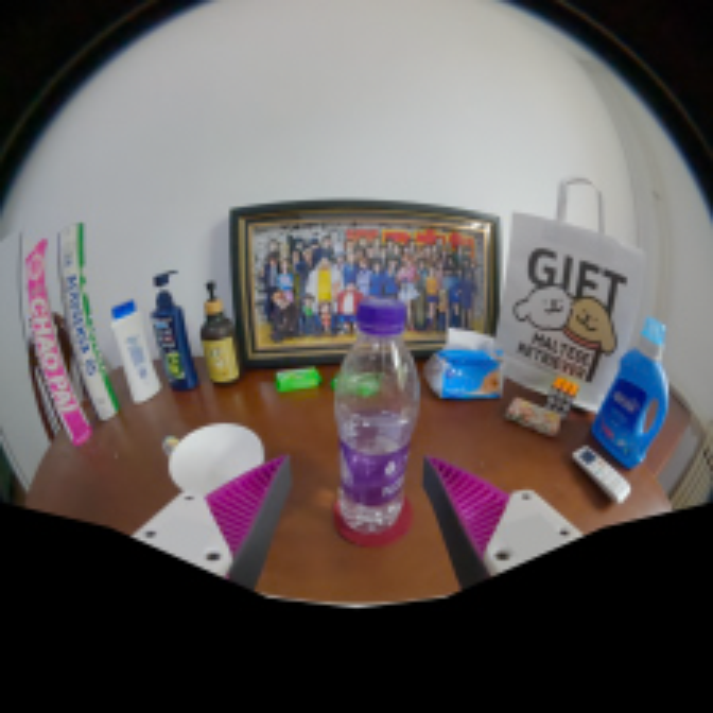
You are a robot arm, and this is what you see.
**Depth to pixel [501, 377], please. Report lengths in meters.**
Looks like 0.471 m.

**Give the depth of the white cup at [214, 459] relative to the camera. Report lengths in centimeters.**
It's roughly 24.8 cm from the lens.

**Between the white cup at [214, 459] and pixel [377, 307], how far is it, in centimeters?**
Straight line: 22.8 cm.

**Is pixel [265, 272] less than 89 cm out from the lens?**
yes

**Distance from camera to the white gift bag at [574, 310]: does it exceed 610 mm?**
no

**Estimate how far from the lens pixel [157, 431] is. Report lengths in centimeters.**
Close to 36.9 cm.

